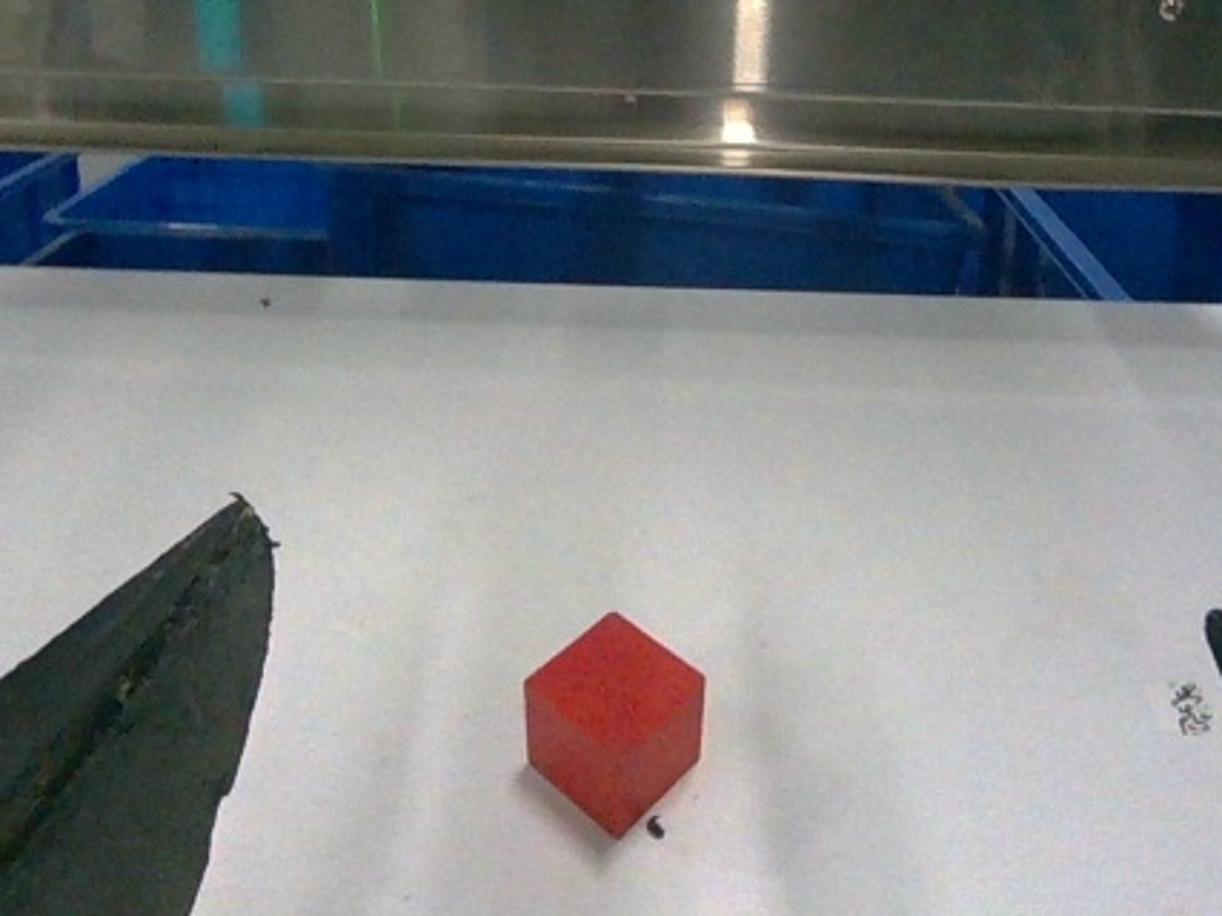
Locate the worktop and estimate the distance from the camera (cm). 905,442, 45 cm
